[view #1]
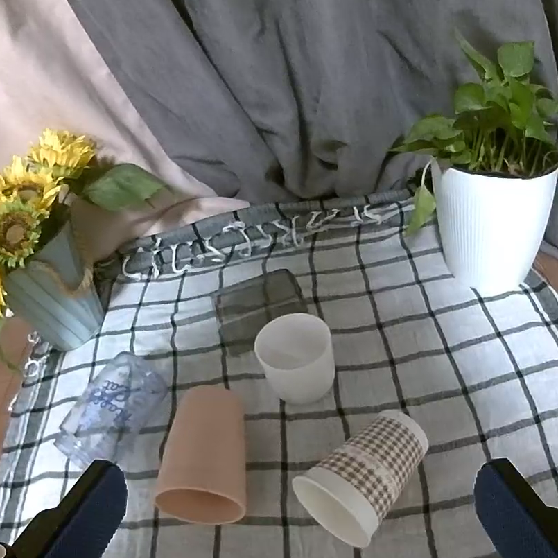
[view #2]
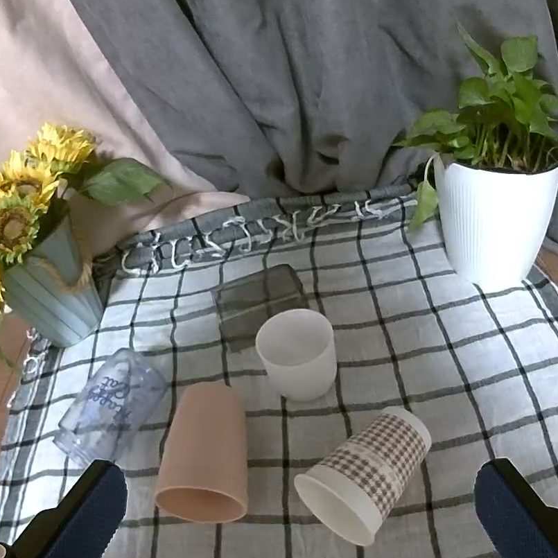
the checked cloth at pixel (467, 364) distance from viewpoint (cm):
39.1
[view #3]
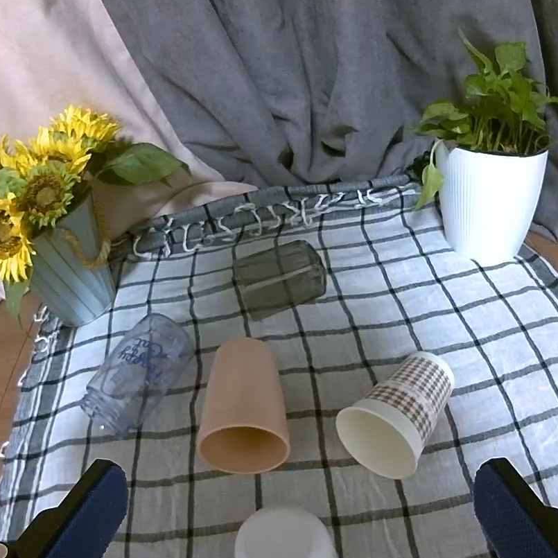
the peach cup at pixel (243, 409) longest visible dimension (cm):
12.0
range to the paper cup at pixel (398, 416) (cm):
29.6
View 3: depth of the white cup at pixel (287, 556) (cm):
24.1
